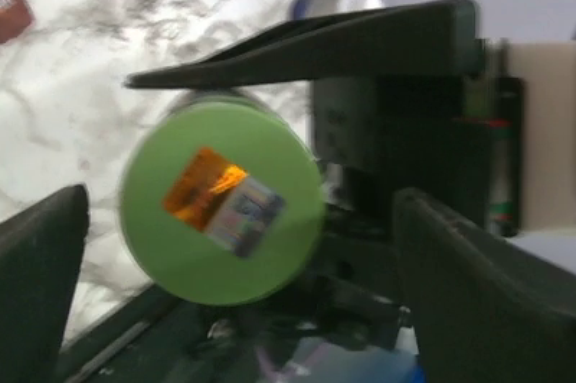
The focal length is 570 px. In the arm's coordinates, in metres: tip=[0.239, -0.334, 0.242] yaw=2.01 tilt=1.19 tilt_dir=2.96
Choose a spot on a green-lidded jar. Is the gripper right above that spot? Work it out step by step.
Green-lidded jar: pixel (222, 189)
Going straight down, the gripper lands at: (238, 195)
Error right in the image ≈ -0.014 m
Error up in the image ≈ 0.004 m
Image right, in the arm's axes = (cos(yaw), sin(yaw)) = (cos(2.01), sin(2.01)) = (-0.425, 0.905)
Image up, in the arm's axes = (-sin(yaw), cos(yaw)) = (-0.905, -0.425)
Move = error right * image right + error up * image up = -0.014 * (-0.425, 0.905) + 0.004 * (-0.905, -0.425) = (0.002, -0.014) m
Goal = tip + move = (0.239, -0.334) + (0.002, -0.014) = (0.241, -0.348) m
Distance to move = sqrt(0.002^2 + (-0.014)^2) = 0.014 m
Lined up (within 0.02 m)? 0.014 < 0.02, so yes
